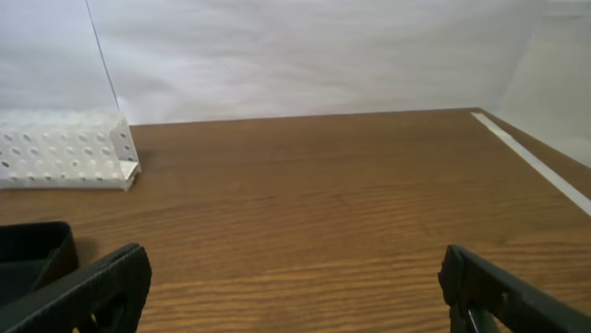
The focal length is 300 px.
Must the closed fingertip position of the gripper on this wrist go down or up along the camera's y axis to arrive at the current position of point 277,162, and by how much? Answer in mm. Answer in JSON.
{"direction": "up", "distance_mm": 42}

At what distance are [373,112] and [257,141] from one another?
0.281m

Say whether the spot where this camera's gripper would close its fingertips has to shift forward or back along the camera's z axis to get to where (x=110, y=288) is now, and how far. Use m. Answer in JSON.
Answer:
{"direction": "back", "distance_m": 0.021}

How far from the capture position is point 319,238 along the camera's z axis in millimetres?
342

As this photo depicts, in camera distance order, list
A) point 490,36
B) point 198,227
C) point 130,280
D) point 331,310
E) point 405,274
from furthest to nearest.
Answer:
1. point 490,36
2. point 198,227
3. point 405,274
4. point 331,310
5. point 130,280

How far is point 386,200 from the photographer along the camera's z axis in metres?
0.403

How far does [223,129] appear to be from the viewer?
1.894 feet

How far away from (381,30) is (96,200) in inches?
21.77

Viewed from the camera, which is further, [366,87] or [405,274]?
[366,87]

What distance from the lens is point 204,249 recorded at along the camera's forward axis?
0.326 m

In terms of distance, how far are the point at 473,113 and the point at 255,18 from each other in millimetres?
508

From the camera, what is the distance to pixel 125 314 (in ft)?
0.285

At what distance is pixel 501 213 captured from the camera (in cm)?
38.4

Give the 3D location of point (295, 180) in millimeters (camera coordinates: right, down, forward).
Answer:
(3, 16, 437)

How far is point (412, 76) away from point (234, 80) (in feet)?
1.209

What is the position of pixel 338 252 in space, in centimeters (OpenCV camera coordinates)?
(4.8, 8.9, 32.5)

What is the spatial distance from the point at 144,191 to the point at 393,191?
0.342m

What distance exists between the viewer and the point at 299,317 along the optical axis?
0.857ft

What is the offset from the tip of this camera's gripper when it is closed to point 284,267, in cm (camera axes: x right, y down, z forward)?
(-1.0, 6.9, 20.6)

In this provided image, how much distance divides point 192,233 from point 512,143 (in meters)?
0.571

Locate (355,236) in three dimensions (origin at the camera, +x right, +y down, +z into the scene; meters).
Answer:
(0.070, 0.076, 0.345)

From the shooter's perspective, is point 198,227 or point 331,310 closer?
point 331,310

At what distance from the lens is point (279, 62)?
57.4 centimetres

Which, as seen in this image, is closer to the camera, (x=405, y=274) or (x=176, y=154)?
(x=405, y=274)

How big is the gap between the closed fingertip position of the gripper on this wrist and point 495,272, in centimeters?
5.6

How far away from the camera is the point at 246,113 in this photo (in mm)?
617

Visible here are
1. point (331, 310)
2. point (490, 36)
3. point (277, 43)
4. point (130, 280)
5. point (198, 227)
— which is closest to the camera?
point (130, 280)
